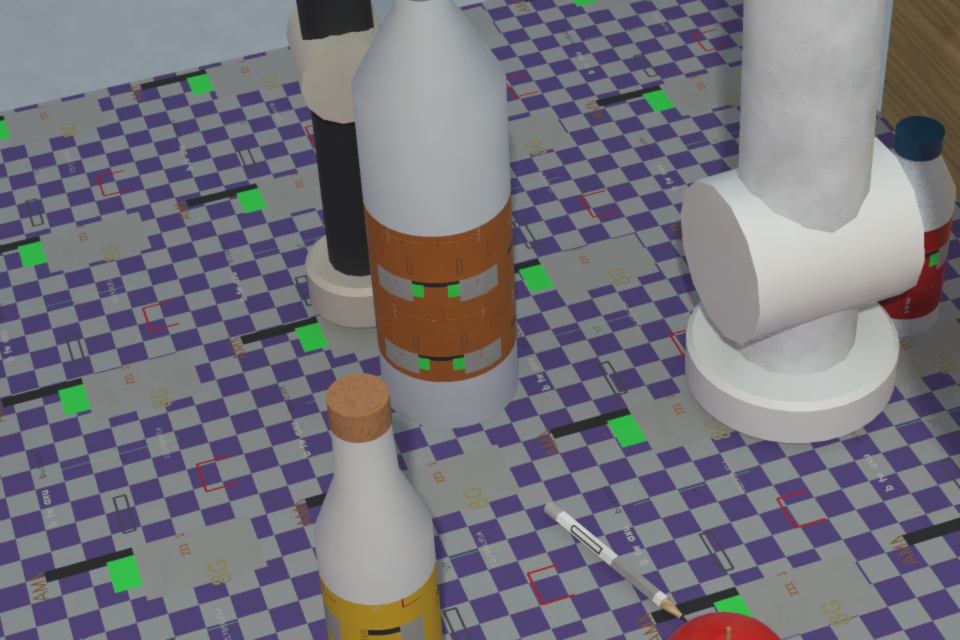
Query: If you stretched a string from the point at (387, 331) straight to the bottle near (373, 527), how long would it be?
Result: 27 cm.
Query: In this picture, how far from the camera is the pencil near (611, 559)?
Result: 114 cm.
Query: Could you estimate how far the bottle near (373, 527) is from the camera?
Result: 96 cm.
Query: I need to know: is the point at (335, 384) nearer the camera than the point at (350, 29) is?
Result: Yes.
